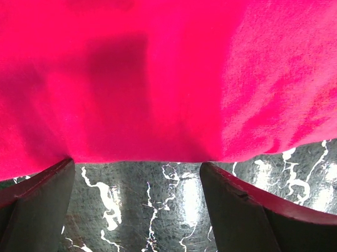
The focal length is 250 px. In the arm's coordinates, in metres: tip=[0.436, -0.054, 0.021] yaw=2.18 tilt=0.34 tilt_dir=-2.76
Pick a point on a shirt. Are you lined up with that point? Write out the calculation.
Shirt: pixel (140, 64)
Spot straight below the gripper: (136, 158)
Gap right in the picture ~ 0.000 m
Gap up in the picture ~ 0.063 m
Picture right, in the arm's axes = (cos(yaw), sin(yaw)) = (cos(2.18), sin(2.18)) = (-0.572, 0.820)
Picture up, in the arm's axes = (-sin(yaw), cos(yaw)) = (-0.820, -0.572)
Move = gap right * picture right + gap up * picture up = 0.000 * (-0.572, 0.820) + 0.063 * (-0.820, -0.572) = (-0.052, -0.036) m
New position = tip + move = (0.436, -0.054) + (-0.052, -0.036) = (0.384, -0.090) m
Distance to move = sqrt((-0.052)**2 + (-0.036)**2) = 0.063 m
Lined up (within 0.02 m)? 0.063 >= 0.02, so no
